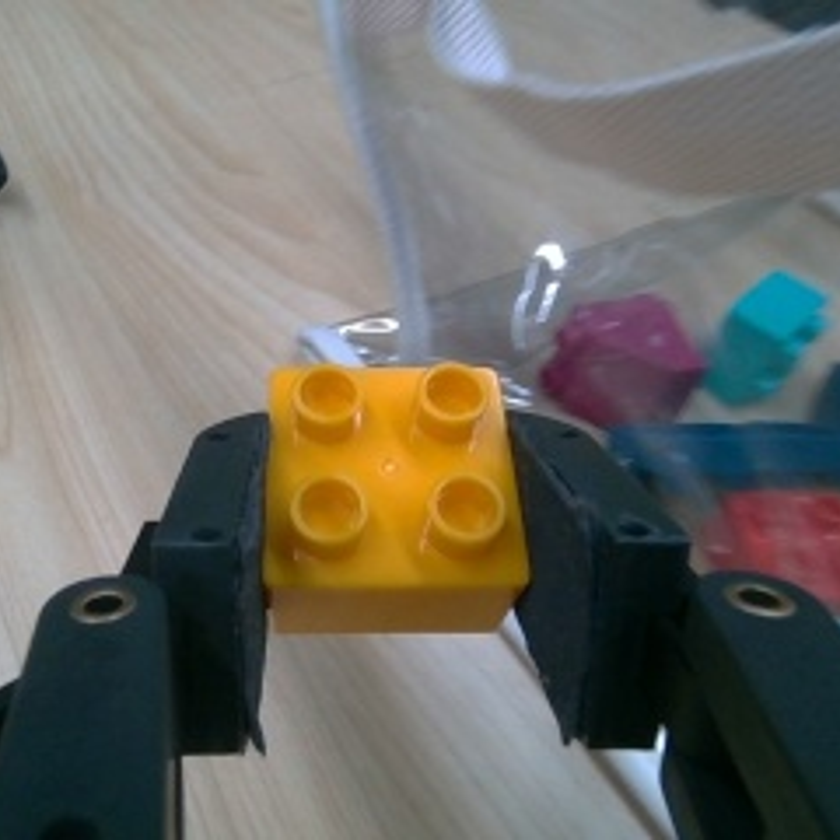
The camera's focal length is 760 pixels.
Which side should I shove the blue block seen at 775,320 from, left or right, so it slides out of the frame across the more distant side edge?

right

If the picture were reflected across its vertical centre line, is the blue block seen at 775,320 then to the right or left of the yellow brick seen at 393,544?

left

In a depth map where nearer surfaces are rendered brighter, which of the blue block seen at 775,320 or the yellow brick seen at 393,544 would appear darker?

the blue block

Does the yellow brick seen at 393,544 fail to be nearer the lens than the blue block seen at 775,320?

no

Does a band rising from the image's bottom edge touch the blue block seen at 775,320 before it touches the yellow brick seen at 393,544?

no

